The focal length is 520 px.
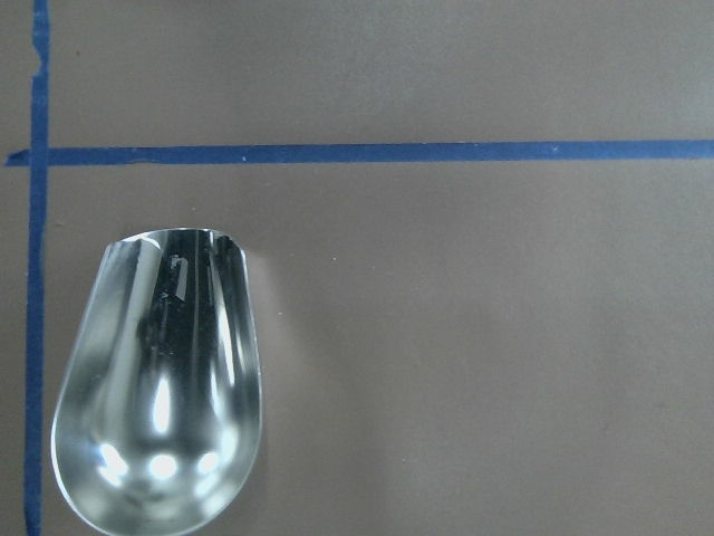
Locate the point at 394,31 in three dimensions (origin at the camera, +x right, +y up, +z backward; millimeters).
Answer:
(20, 130, -286)

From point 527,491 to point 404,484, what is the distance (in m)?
0.067

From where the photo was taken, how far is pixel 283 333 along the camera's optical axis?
0.283 meters

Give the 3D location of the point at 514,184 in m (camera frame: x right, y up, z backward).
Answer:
(0.086, 0.045, -0.285)

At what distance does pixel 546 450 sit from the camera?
0.282 m

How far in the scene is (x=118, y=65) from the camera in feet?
0.939

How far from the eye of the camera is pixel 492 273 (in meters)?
0.284

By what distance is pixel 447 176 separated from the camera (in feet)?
0.934

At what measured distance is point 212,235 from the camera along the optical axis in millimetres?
277

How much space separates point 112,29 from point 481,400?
0.951ft

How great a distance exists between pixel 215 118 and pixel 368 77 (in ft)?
0.287

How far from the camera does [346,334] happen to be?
28.3 centimetres

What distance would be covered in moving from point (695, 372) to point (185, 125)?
31.2cm

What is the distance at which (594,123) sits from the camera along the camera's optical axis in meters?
0.285

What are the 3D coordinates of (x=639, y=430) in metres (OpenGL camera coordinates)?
(0.154, -0.090, -0.282)

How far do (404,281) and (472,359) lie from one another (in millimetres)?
56

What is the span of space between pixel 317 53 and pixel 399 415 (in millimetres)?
205

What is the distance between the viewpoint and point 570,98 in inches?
11.23
